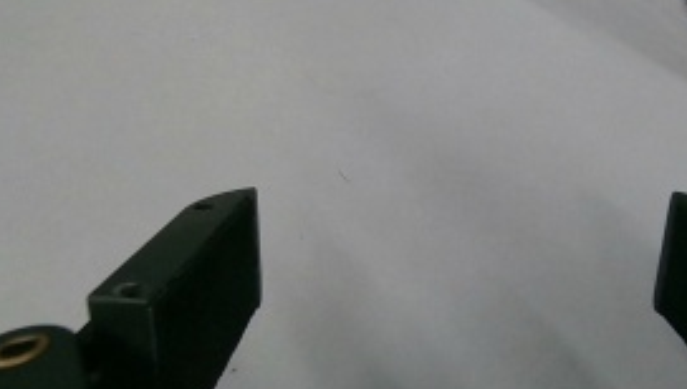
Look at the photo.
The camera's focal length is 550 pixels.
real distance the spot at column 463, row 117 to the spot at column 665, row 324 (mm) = 77
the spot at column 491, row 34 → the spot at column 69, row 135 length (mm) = 137
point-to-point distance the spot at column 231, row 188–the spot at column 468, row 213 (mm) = 66
